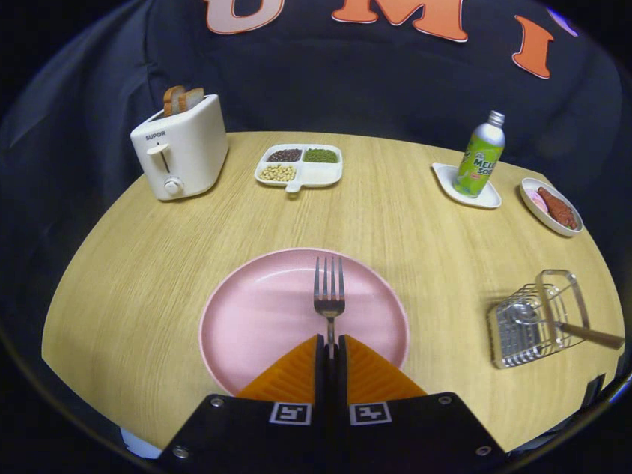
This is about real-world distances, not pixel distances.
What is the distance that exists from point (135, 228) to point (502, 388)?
58.5 cm

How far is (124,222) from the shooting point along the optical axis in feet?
1.132

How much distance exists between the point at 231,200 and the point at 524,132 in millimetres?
836

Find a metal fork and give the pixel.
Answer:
(327, 299)

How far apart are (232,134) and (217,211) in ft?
1.212

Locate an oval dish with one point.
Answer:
(550,207)

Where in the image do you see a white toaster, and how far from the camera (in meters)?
(180,148), 0.308 meters

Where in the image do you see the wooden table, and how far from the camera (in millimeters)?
(146,289), 257 millimeters

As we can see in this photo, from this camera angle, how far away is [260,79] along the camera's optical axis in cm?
53.2

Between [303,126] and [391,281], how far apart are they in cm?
57.4

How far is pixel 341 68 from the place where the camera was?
0.480 meters

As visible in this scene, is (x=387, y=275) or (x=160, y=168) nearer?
(x=387, y=275)

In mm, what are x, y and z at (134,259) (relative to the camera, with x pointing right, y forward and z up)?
(-270, 290, -37)

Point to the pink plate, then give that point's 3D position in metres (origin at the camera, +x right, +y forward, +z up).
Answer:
[254,311], at (-0.064, 0.239, -0.089)

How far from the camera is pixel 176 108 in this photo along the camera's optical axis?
313 mm

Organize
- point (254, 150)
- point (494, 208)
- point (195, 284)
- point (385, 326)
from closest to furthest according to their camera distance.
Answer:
point (385, 326) < point (195, 284) < point (494, 208) < point (254, 150)

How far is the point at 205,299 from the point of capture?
0.255 m

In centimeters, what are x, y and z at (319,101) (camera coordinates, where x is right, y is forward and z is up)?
(0.3, 57.0, 42.0)

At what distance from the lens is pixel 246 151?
0.514 m

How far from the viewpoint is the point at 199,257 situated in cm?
29.9

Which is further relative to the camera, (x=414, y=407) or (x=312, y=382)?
(x=312, y=382)

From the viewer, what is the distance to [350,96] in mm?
545

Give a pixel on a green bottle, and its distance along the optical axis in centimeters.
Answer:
(479,156), 32.3 centimeters
